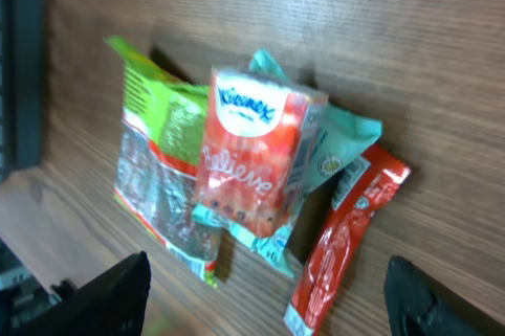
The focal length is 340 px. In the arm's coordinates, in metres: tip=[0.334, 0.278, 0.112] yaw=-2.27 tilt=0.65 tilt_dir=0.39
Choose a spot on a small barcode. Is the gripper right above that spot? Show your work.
Small barcode: pixel (359, 164)
Where the gripper would land: (375, 190)
Error right in the image ≈ -0.010 m
Error up in the image ≈ 0.012 m
Image right, in the arm's axes = (cos(yaw), sin(yaw)) = (cos(-2.27), sin(-2.27)) = (-0.644, -0.765)
Image up, in the arm's axes = (-sin(yaw), cos(yaw)) = (0.765, -0.644)
Move = error right * image right + error up * image up = -0.010 * (-0.644, -0.765) + 0.012 * (0.765, -0.644) = (0.016, 0.000) m
Target = tip + move = (0.334, 0.278) + (0.016, 0.000) = (0.350, 0.278) m
Distance to move = sqrt(0.016^2 + 0.000^2) = 0.016 m
Lined up (within 0.02 m)? 0.016 < 0.02, so yes
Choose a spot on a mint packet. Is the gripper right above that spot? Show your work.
Mint packet: pixel (350, 132)
Where the gripper would land: (375, 190)
Error right in the image ≈ -0.012 m
Error up in the image ≈ 0.031 m
Image right, in the arm's axes = (cos(yaw), sin(yaw)) = (cos(-2.27), sin(-2.27)) = (-0.644, -0.765)
Image up, in the arm's axes = (-sin(yaw), cos(yaw)) = (0.765, -0.644)
Move = error right * image right + error up * image up = -0.012 * (-0.644, -0.765) + 0.031 * (0.765, -0.644) = (0.031, -0.011) m
Target = tip + move = (0.334, 0.278) + (0.031, -0.011) = (0.365, 0.267) m
Distance to move = sqrt(0.031^2 + (-0.011)^2) = 0.033 m
Lined up (within 0.02 m)? 0.033 >= 0.02, so no
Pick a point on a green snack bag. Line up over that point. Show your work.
Green snack bag: pixel (163, 102)
Where the gripper would land: (375, 190)
Error right in the image ≈ -0.147 m
Error up in the image ≈ 0.045 m
Image right, in the arm's axes = (cos(yaw), sin(yaw)) = (cos(-2.27), sin(-2.27)) = (-0.644, -0.765)
Image up, in the arm's axes = (-sin(yaw), cos(yaw)) = (0.765, -0.644)
Move = error right * image right + error up * image up = -0.147 * (-0.644, -0.765) + 0.045 * (0.765, -0.644) = (0.129, 0.083) m
Target = tip + move = (0.334, 0.278) + (0.129, 0.083) = (0.463, 0.361) m
Distance to move = sqrt(0.129^2 + 0.083^2) = 0.153 m
Lined up before the move (within 0.02 m)? 0.153 >= 0.02, so no
